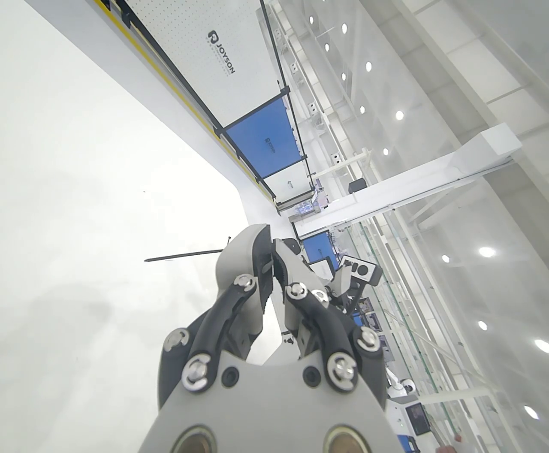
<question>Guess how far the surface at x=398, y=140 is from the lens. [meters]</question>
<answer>~3.50 m</answer>
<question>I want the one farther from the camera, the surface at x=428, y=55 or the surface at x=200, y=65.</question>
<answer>the surface at x=428, y=55</answer>
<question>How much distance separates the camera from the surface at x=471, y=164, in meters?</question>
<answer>~2.28 m</answer>
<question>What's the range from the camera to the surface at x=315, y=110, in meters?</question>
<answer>~4.25 m</answer>
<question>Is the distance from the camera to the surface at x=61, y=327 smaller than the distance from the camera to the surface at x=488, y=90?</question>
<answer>yes</answer>
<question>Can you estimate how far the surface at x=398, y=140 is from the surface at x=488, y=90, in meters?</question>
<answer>~1.26 m</answer>
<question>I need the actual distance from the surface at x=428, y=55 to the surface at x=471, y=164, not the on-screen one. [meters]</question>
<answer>~1.76 m</answer>
